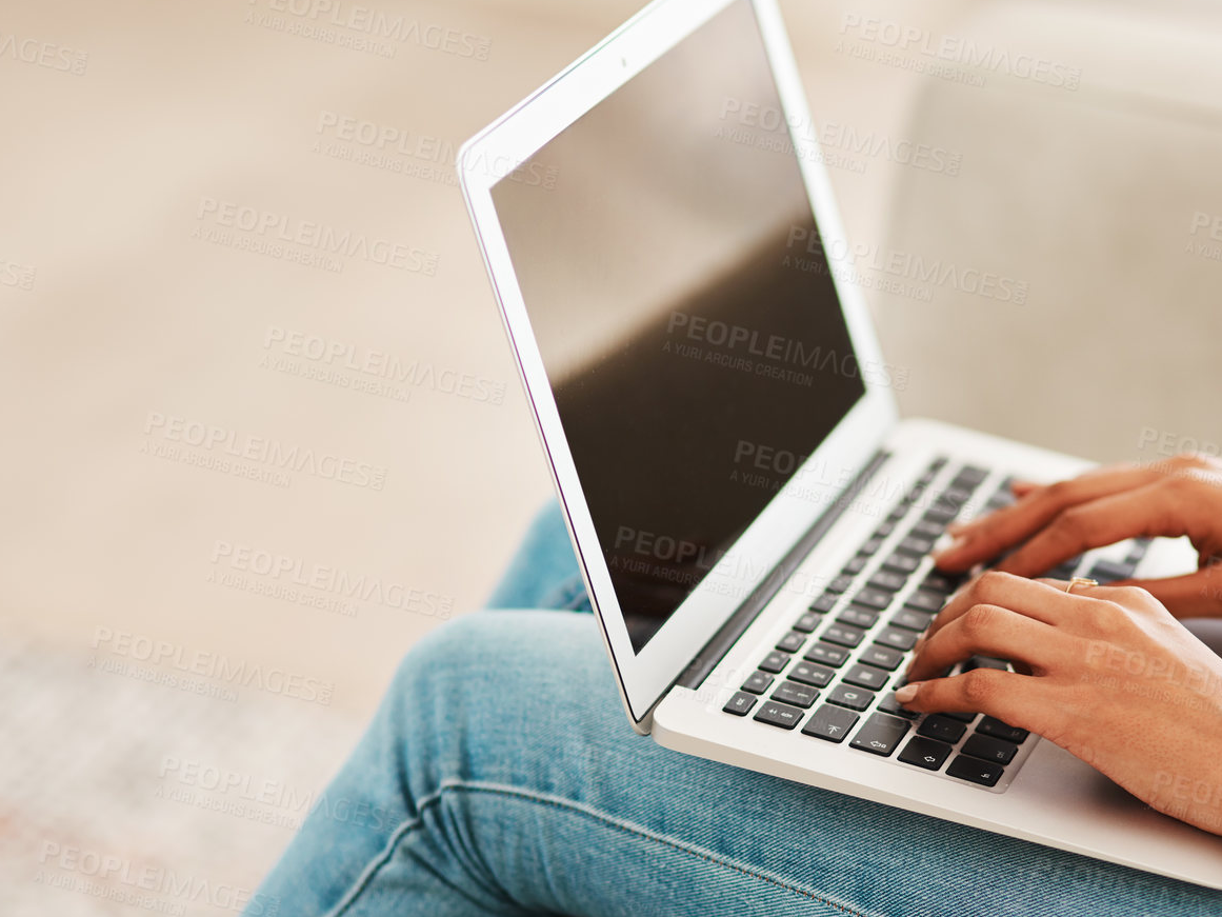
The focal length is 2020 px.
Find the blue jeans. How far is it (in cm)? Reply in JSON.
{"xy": [796, 899], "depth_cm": 66.1}
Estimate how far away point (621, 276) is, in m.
0.708
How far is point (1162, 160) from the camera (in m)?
0.927
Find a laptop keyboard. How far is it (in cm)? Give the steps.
Pixel: (882, 636)
Edge pixels: (820, 738), (1009, 479)
Size in pixels = sqrt((1009 - 820)^2 + (738 - 479)^2) = 321 px
Real size: about 11.6 cm
Distance = focal length * real size / size in pixels = 2020 * 11.6 / 321 = 73.0 cm
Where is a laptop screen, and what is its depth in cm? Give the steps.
Pixel: (678, 309)
Edge pixels: (650, 636), (683, 40)
Size in pixels = sqrt((683 - 650)^2 + (636 - 40)^2) = 597 px
Real size: about 21.8 cm
Distance = focal length * real size / size in pixels = 2020 * 21.8 / 597 = 73.8 cm
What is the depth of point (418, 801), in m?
0.721
